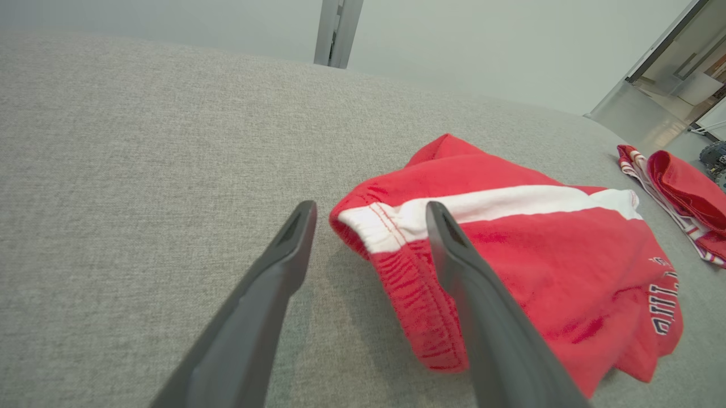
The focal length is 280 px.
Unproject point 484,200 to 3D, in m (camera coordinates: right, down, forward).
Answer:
(0.059, 0.003, 0.134)

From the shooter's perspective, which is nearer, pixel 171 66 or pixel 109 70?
pixel 109 70

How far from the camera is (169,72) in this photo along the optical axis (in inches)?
9.12

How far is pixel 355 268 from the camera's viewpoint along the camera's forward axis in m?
0.16

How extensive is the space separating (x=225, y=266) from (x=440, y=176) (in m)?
0.12

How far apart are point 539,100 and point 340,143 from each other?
0.91 m

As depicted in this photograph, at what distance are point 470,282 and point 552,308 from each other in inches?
2.71

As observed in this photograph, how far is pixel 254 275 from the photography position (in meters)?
0.07

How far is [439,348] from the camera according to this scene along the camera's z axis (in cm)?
9.2

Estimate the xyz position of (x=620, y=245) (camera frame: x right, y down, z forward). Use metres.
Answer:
(0.140, 0.028, 0.145)

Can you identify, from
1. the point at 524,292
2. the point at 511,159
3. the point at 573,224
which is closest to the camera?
the point at 524,292

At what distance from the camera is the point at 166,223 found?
14.4 centimetres

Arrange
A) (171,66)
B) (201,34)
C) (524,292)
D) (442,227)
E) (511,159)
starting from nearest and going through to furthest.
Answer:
(442,227) → (524,292) → (171,66) → (511,159) → (201,34)

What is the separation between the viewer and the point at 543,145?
33.8 cm

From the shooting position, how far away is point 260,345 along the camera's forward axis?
6.2cm

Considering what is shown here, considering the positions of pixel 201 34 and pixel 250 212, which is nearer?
pixel 250 212

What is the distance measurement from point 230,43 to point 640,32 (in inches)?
44.02

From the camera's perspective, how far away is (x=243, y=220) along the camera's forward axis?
0.516 ft

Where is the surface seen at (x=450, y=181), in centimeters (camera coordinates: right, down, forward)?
(4.5, -0.7, 14.2)

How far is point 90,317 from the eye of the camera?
110 mm

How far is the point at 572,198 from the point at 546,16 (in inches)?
29.06

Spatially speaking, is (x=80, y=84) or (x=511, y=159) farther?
(x=511, y=159)

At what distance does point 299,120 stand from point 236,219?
0.11 metres
